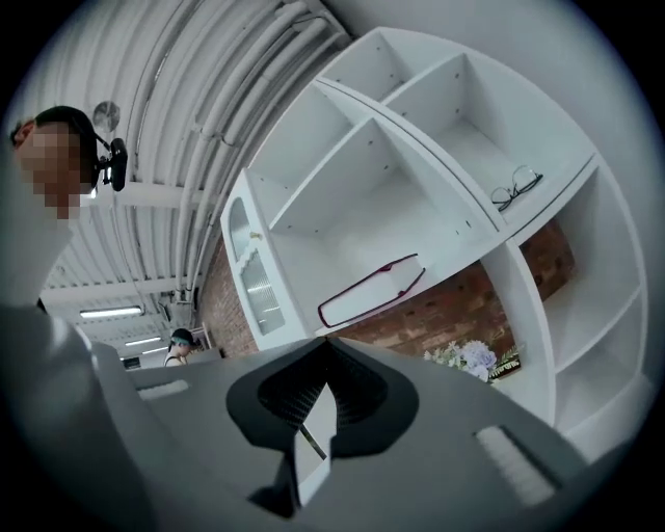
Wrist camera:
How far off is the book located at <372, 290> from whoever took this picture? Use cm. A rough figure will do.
The camera is 21 cm from the book located at <372, 290>.
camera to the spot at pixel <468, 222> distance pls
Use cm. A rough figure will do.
Depth: 22 cm.
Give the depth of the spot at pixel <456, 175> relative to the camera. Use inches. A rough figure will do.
Its depth is about 7 in.
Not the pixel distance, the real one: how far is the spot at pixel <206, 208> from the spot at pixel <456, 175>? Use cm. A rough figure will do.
It comes to 164 cm.
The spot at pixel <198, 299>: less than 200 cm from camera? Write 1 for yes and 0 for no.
0
